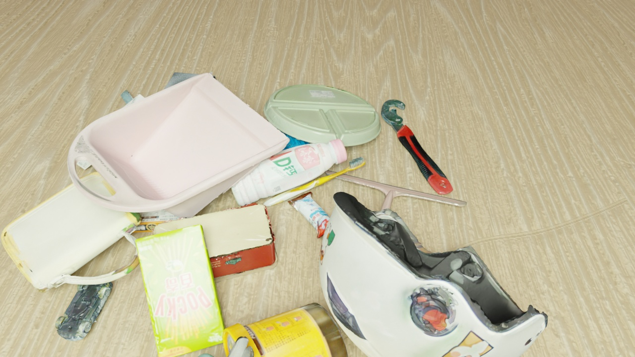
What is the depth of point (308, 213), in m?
0.72
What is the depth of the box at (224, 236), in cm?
66.2
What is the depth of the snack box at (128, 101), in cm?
80.7
